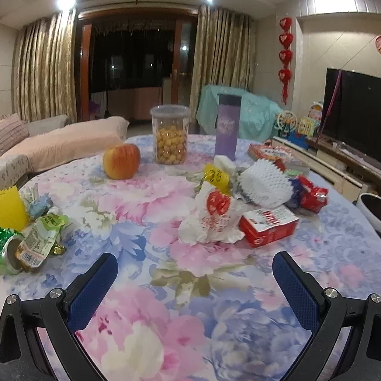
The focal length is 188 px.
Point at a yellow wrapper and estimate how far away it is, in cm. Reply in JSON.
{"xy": [216, 178], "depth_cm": 32.4}
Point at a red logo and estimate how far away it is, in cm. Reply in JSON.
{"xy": [218, 203], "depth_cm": 23.6}
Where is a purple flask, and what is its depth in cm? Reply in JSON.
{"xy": [227, 128], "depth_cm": 47.6}
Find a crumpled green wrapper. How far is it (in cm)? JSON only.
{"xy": [41, 234], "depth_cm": 19.9}
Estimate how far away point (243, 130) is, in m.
1.819
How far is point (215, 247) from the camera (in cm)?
24.8
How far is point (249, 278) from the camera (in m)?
0.203
